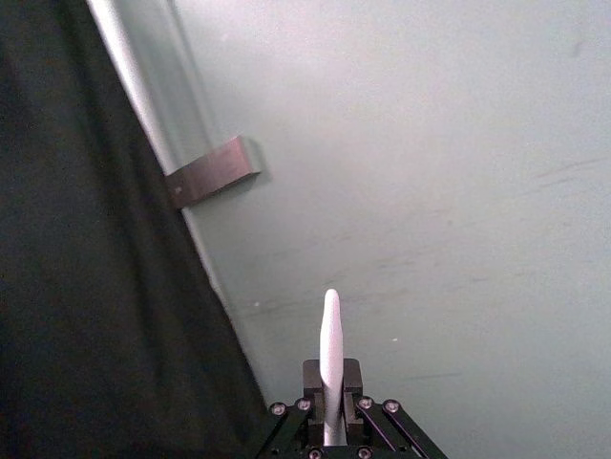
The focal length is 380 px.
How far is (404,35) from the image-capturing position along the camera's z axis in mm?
652

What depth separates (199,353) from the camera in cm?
95.1

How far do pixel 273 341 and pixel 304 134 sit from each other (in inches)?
20.33

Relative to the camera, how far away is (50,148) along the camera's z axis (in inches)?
31.76

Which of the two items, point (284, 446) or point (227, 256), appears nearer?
point (284, 446)

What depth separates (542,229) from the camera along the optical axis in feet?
2.047

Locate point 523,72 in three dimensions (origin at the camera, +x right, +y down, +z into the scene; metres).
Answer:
(0.345, -0.249, 0.587)

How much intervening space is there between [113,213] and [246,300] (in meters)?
0.383

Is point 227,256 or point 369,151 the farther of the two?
point 227,256

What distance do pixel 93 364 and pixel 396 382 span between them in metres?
0.669

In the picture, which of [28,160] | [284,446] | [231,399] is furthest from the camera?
[231,399]

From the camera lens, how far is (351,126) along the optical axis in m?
0.733

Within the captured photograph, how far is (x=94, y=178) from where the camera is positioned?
86.0 centimetres

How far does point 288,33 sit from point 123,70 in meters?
0.445

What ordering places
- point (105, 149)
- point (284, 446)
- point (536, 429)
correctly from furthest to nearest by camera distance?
point (105, 149), point (536, 429), point (284, 446)

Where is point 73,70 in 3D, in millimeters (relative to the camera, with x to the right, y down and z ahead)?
(-519, -360, 838)

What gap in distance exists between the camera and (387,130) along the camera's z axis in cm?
70.3

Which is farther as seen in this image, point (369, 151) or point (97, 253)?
point (97, 253)

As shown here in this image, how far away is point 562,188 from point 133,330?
91.7 centimetres

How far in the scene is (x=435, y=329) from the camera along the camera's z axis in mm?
747

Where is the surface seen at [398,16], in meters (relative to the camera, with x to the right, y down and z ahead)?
(0.163, -0.371, 0.649)

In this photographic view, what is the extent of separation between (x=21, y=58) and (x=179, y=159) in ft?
1.215

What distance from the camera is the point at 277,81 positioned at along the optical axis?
0.780 meters
